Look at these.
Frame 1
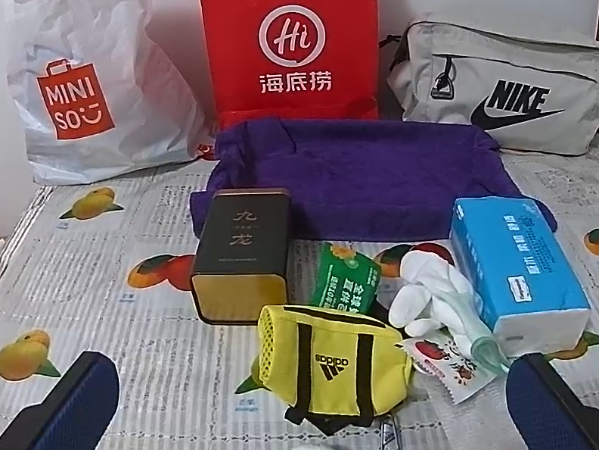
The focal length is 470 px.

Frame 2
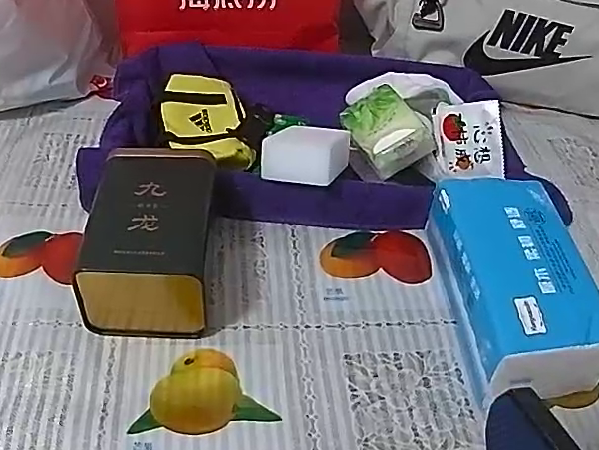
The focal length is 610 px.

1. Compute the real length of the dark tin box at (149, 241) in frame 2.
13.1 centimeters
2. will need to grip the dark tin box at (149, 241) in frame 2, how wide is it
7.7 centimeters
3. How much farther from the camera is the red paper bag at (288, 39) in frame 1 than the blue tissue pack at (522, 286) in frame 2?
22.3 centimeters
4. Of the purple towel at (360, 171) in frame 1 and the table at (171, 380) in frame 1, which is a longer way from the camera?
the purple towel
